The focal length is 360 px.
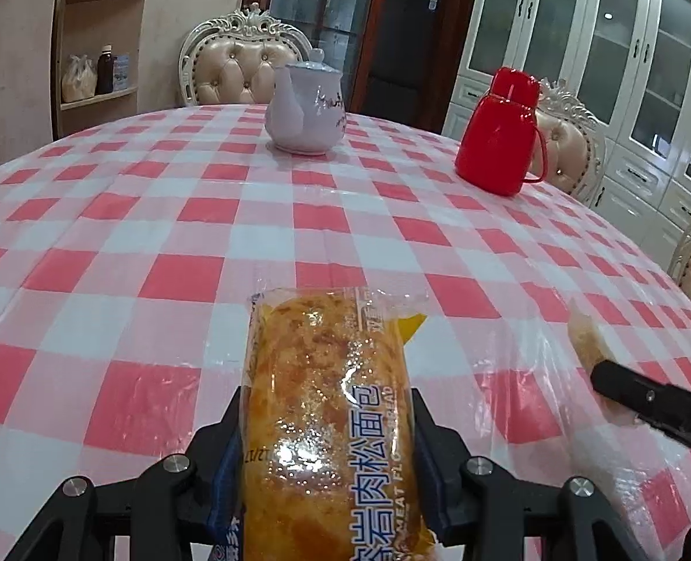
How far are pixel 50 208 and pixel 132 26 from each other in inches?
39.24

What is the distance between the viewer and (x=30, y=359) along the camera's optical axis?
0.463 feet

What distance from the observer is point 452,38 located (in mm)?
1801

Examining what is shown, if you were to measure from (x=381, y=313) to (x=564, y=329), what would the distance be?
234 mm

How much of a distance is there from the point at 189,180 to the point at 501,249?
0.353m

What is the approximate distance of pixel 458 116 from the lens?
6.645 feet

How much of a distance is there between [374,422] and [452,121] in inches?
92.69

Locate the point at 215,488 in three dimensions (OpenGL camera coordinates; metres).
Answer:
(-0.028, -0.046, -0.066)

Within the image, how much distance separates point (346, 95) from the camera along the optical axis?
1.732m

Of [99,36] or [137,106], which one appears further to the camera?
[137,106]

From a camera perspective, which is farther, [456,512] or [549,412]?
[549,412]

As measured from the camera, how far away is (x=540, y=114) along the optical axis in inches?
40.03

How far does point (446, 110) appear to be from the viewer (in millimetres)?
2092

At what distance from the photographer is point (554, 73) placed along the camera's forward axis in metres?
1.460

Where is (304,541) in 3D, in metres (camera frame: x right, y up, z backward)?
(-0.009, -0.060, -0.066)

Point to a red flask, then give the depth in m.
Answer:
(501, 135), 0.521 m

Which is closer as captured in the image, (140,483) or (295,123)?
(140,483)

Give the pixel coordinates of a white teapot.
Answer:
(306, 114)

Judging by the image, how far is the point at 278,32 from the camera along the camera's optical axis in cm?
110.2
